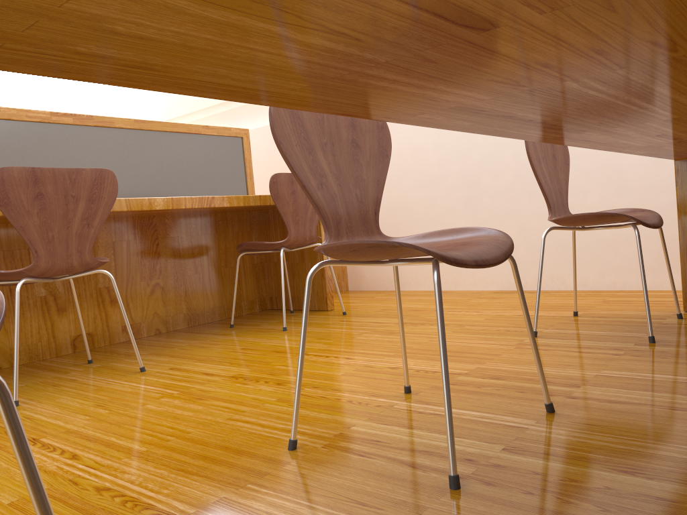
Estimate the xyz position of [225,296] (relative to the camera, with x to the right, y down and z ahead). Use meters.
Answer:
(-0.62, 0.21, 3.13)

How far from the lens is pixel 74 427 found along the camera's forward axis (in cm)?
144

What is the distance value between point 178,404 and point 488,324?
1235mm

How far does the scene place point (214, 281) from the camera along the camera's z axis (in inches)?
121

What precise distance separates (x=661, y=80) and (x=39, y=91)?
24.2 feet

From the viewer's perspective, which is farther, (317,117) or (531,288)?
(531,288)

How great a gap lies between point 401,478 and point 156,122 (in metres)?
2.38

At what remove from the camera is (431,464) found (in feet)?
3.40

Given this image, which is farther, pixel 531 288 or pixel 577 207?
pixel 531 288

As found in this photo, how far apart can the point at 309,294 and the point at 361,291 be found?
8.84ft

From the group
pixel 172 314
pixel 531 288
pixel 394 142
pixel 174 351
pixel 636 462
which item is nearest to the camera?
pixel 636 462

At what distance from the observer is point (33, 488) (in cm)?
48

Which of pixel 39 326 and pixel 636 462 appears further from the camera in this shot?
pixel 39 326

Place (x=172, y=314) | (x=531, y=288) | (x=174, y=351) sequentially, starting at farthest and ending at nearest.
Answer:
1. (x=531, y=288)
2. (x=172, y=314)
3. (x=174, y=351)

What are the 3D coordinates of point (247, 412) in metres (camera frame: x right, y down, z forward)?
(-0.23, 0.37, 1.44)

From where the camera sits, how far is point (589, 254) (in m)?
2.95

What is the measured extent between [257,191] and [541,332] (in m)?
2.84

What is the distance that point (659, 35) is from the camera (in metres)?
0.49

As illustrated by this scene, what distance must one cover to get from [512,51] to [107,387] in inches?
66.7

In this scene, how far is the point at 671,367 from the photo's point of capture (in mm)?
1492

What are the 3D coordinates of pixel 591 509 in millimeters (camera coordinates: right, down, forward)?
(347, 354, 833)

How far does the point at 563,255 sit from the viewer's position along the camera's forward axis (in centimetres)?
303

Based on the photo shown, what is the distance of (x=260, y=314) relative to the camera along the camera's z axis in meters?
3.19
